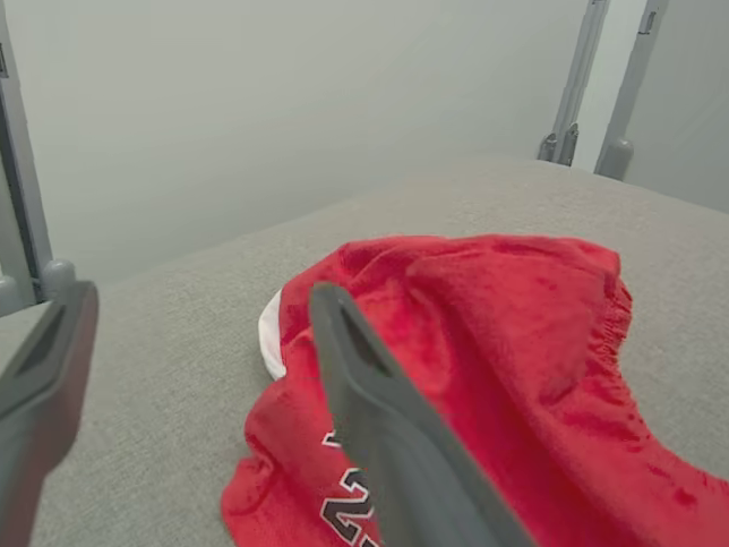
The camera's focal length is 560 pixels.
* **range to the shorts at 517,424:** 0.217 metres.
* **shallower of the spot at 271,460 and the spot at 696,34:** The spot at 271,460.
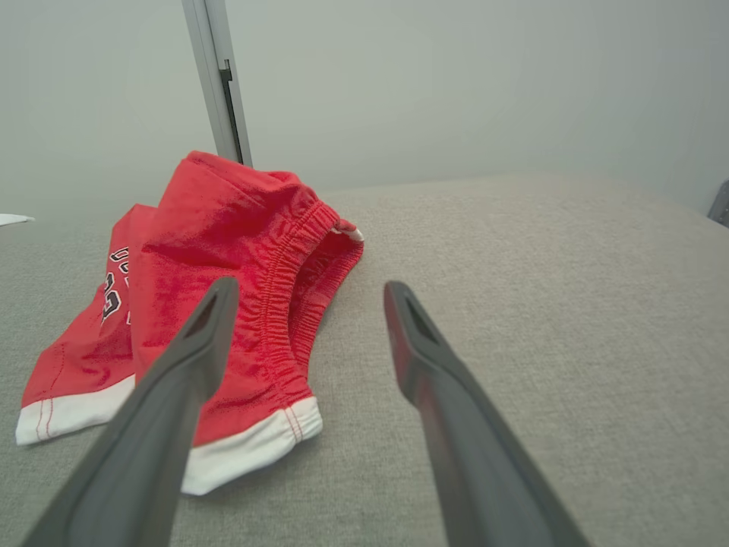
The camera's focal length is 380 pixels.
* **range to the spot at 99,250:** 0.336 metres.
* **shallower of the fabric at 310,283 and the spot at 294,251:** The spot at 294,251.
